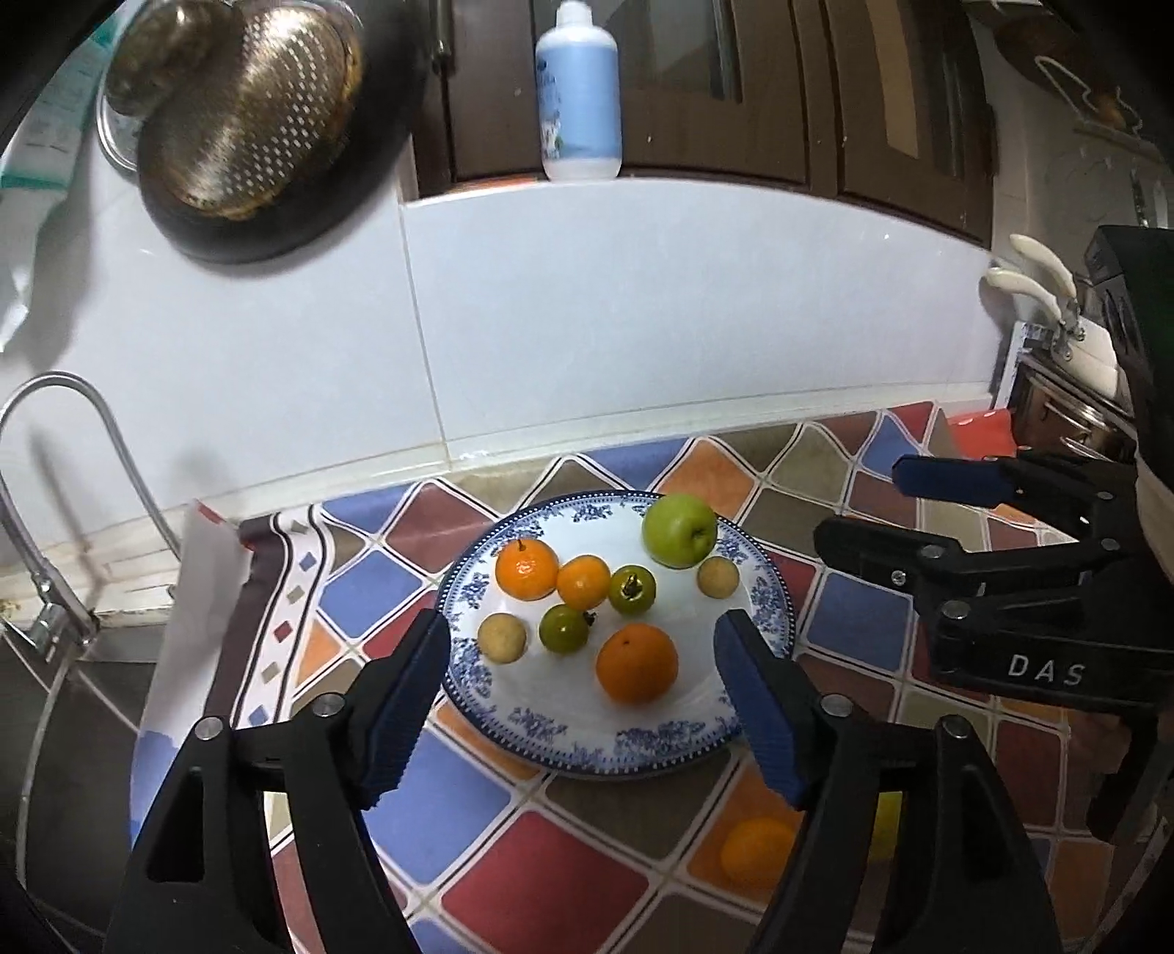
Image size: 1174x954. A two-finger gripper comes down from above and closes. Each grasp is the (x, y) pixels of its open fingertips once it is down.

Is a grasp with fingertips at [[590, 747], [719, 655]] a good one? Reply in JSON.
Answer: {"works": false, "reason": "slips"}

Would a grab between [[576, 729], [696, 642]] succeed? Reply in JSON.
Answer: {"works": true}

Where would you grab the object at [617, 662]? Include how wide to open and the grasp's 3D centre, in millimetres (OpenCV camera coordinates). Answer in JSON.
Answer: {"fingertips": [[578, 677], [695, 681]], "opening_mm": 62, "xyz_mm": [29, 95, 222]}

